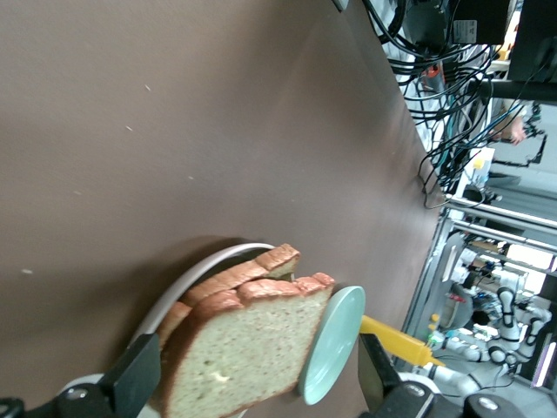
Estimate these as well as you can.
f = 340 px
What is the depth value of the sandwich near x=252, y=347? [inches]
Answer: 9.4 inches
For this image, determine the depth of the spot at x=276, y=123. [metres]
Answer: 0.298 metres
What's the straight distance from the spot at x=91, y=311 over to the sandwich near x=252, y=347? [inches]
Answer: 4.2 inches
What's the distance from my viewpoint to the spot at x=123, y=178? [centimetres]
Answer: 19.5 centimetres
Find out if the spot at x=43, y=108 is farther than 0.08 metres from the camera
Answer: yes
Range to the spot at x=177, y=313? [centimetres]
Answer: 21.7 centimetres
